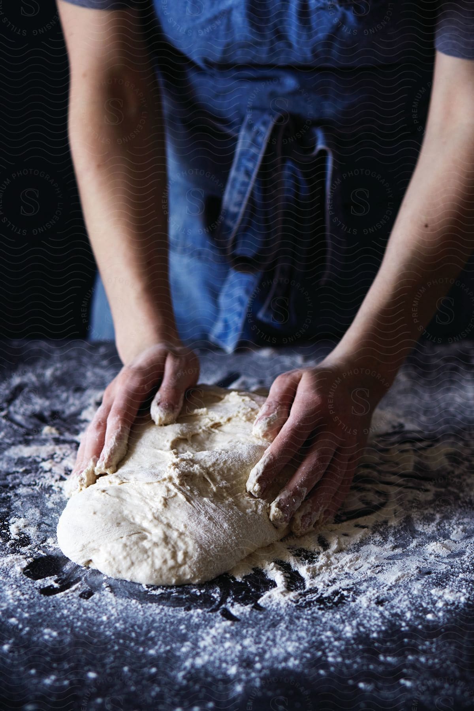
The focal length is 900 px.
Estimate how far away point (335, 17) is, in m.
1.061
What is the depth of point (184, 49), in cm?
111.9
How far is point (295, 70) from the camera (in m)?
1.103
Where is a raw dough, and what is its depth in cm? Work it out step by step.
Position in the image: (175, 496)
Edge pixels: (81, 565), (264, 398)
Apparent span = √((264 - 81)² + (565 - 398)²) = 248 px
Actual span ≈ 24.0 cm
Distance = focal length × actual span / apparent span = 900 × 24.0 / 248 = 87.1 cm
